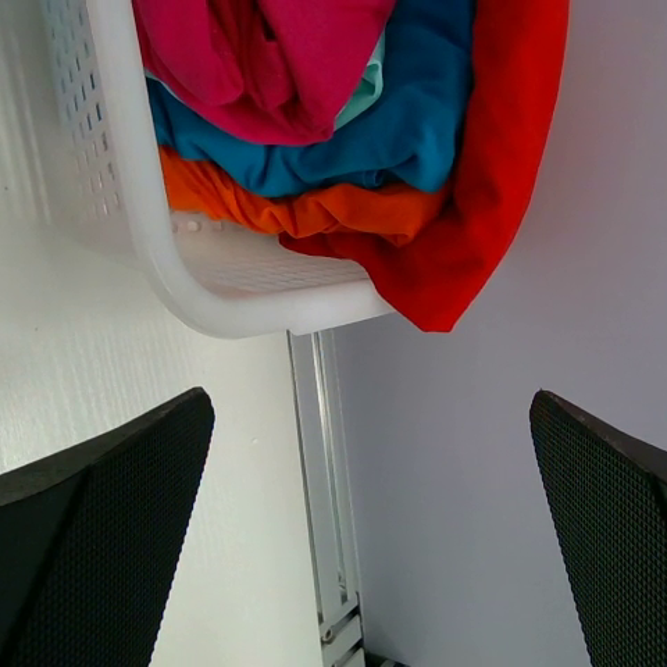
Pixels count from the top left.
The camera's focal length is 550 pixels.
Question: left shift needed to align gripper with the white basket at 209,299?
Answer: Yes.

Question: Along the gripper's forward direction, how far do the fingertips have left to the white basket at 209,299? Round it.
Answer: 0.04 m.

